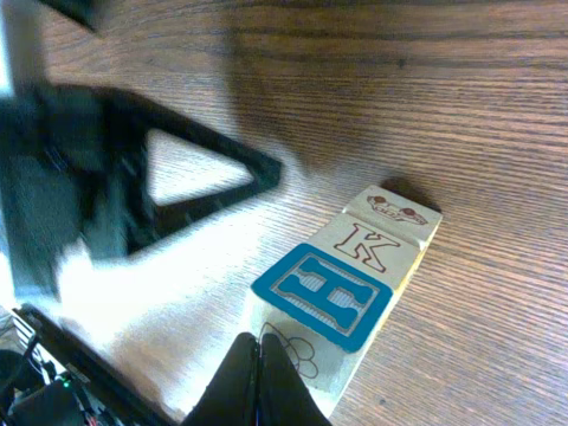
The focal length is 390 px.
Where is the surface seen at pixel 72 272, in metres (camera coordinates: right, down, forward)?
(-0.224, 0.063, 0.391)

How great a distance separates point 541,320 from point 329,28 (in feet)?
0.46

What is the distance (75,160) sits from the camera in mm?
122

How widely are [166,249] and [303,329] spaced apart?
205 millimetres

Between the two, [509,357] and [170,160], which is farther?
[170,160]

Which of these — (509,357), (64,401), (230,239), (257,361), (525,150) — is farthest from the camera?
(64,401)

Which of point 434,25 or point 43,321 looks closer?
point 434,25

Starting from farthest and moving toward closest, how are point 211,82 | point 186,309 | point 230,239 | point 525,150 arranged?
point 186,309 > point 230,239 > point 211,82 > point 525,150

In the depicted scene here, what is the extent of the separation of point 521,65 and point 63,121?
0.15m

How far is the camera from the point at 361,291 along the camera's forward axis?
0.10 m

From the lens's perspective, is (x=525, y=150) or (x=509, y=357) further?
(x=509, y=357)

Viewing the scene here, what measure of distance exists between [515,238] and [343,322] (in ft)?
0.29

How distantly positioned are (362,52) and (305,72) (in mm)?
28

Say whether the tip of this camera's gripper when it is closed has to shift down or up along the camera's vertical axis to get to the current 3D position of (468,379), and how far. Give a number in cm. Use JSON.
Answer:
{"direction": "down", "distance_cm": 3.7}

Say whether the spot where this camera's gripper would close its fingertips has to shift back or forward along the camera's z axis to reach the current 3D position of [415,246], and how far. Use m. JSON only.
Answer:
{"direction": "forward", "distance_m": 0.036}

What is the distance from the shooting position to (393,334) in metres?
0.18

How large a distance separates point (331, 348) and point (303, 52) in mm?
131

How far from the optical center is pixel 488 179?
5.64 inches

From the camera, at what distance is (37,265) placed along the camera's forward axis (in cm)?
12.1

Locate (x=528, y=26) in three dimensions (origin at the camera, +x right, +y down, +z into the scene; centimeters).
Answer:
(7.7, -5.9, 12.5)

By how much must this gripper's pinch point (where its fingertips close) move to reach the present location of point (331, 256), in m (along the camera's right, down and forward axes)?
(0.021, -0.022, 0.021)

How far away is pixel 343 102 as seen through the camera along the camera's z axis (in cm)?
16.6

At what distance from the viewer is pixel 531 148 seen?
13.3 cm

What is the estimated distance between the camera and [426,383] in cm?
18.1

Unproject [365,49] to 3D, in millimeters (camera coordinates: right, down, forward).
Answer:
(32, -65, 155)

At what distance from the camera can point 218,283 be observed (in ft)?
0.82

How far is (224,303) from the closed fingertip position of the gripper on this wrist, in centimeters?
16.3
